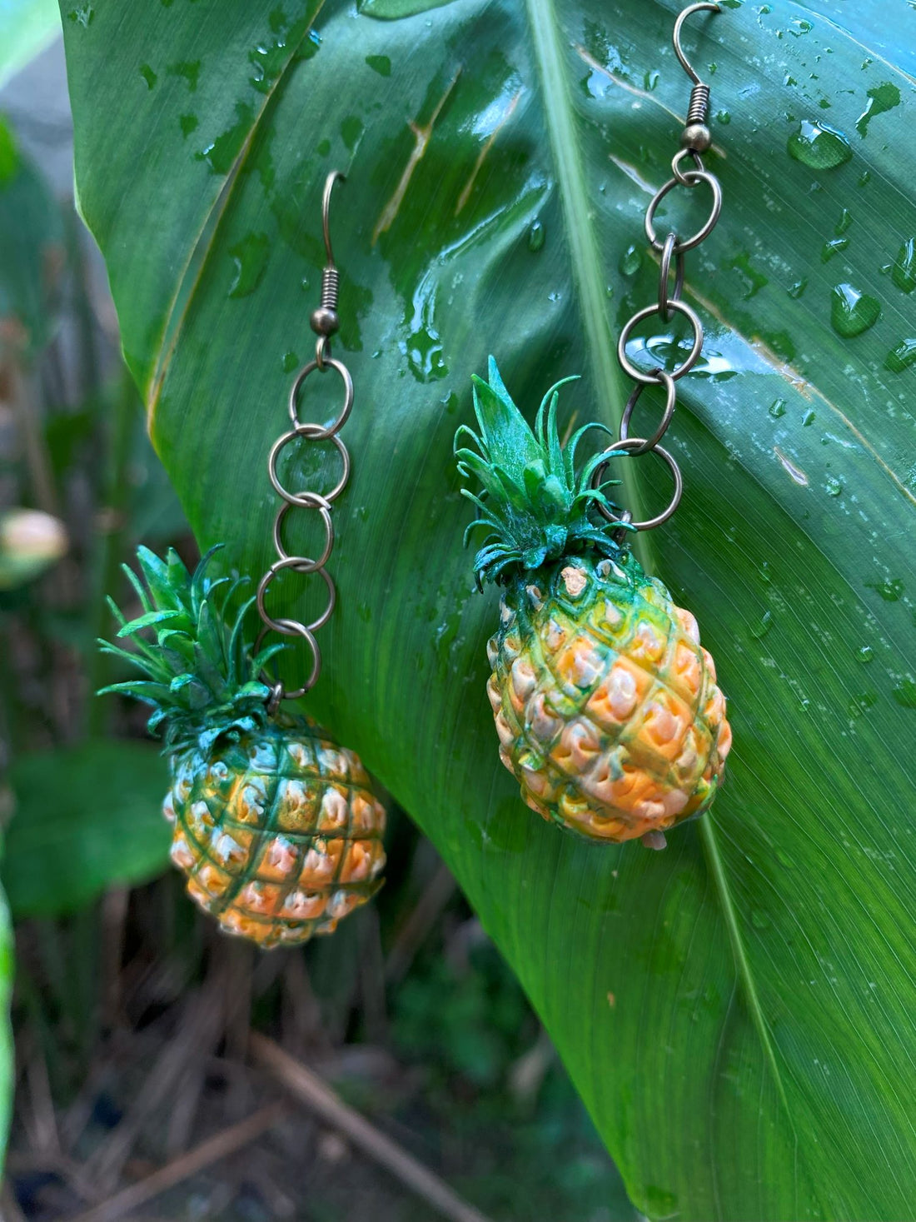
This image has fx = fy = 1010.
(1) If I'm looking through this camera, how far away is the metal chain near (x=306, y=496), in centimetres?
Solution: I'd estimate 11.3 cm.
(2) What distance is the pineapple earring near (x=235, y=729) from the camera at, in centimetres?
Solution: 10.7 cm.
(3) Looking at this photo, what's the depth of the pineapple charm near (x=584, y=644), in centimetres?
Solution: Around 9.1 cm.
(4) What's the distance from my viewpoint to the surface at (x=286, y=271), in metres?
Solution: Around 0.115 m.
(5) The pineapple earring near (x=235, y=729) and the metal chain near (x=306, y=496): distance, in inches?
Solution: It comes to 1.1 in.
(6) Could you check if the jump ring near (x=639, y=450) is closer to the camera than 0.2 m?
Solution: yes
